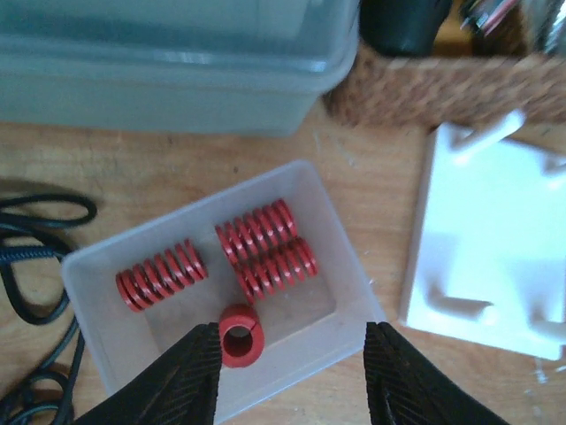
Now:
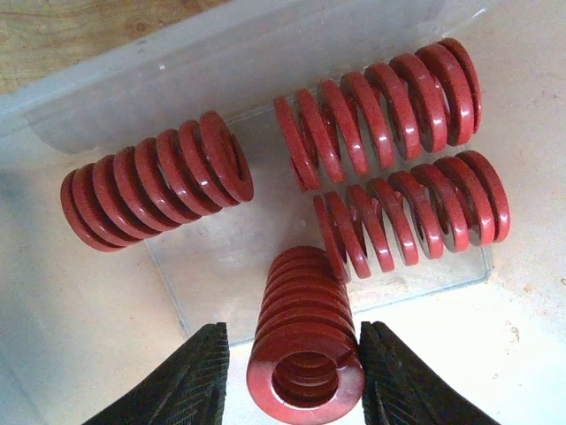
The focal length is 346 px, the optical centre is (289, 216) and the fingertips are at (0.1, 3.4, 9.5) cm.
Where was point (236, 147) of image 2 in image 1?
[199, 255]
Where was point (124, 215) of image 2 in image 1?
[150, 288]
